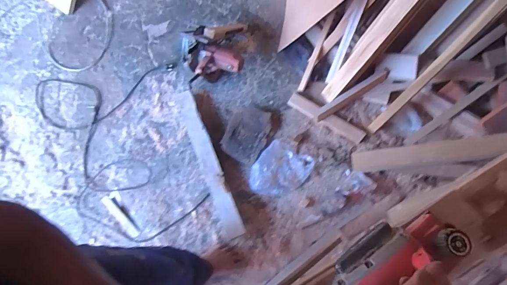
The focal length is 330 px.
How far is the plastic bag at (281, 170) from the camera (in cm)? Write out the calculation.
Endpoints: (289, 145), (254, 192)
True size ≈ 23.3 cm
Size in pixels = √((289 - 254)² + (192 - 145)²) = 59 px
Distance = focal length · true size / size in pixels = 330 · 23.3 / 59 = 130.3 cm
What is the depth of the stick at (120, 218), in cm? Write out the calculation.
Endpoints: (105, 196), (136, 237)
True size ≈ 19.9 cm
Size in pixels = √((136 - 105)² + (237 - 196)²) = 51 px
Distance = focal length · true size / size in pixels = 330 · 19.9 / 51 = 128.8 cm
